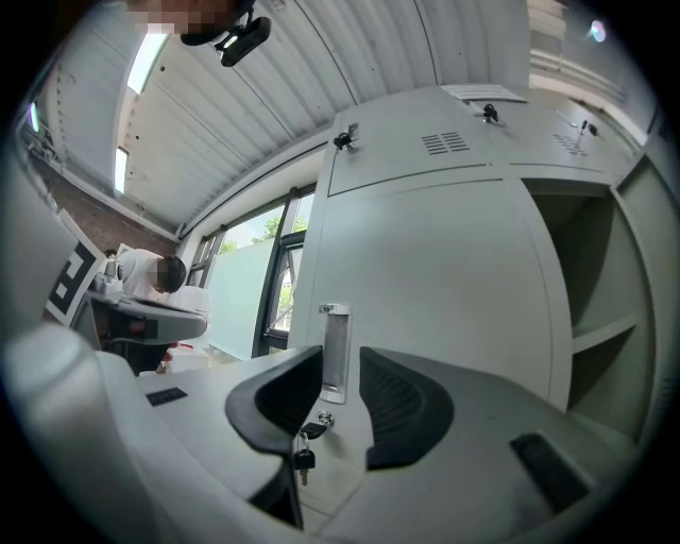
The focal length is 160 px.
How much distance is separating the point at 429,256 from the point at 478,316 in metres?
0.07

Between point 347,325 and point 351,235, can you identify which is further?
point 351,235

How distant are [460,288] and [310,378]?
14.8cm

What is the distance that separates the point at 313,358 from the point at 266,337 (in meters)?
1.28

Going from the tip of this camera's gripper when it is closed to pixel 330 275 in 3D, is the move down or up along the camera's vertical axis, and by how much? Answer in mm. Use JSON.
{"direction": "up", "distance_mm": 44}

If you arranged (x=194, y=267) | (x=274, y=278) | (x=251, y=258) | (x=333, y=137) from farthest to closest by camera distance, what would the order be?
(x=194, y=267) → (x=251, y=258) → (x=274, y=278) → (x=333, y=137)

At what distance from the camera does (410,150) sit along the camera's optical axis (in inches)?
8.58

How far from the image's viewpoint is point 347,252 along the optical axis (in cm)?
20.0

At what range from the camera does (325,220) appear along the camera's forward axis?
238 millimetres

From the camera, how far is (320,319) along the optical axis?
0.18m

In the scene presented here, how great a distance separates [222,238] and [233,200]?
87.2 cm

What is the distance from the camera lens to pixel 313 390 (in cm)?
8.8

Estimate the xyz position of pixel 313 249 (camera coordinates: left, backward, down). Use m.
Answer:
(0.039, -0.227, -0.028)

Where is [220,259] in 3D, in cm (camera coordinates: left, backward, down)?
(182.1, -208.9, -13.3)

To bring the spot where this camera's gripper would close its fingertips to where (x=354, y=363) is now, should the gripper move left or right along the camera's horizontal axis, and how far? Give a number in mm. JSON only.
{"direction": "right", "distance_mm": 21}

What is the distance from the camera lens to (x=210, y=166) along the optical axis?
156.6 cm

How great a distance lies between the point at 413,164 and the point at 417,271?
6.77 inches

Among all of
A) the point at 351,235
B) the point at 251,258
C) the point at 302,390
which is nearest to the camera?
the point at 302,390

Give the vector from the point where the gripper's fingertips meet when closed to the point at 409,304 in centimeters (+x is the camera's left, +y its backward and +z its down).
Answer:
(-7.4, -4.1, -1.8)

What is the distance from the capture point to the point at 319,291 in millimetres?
198

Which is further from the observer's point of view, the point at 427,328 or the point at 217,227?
the point at 217,227

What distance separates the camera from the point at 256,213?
1993mm

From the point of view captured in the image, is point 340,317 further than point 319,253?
No

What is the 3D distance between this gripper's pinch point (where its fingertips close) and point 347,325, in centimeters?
6.2

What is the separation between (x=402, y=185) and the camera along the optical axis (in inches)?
7.91

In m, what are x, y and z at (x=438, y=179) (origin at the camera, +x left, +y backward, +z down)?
(-0.131, -0.179, -0.120)

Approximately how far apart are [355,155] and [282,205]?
178.3cm
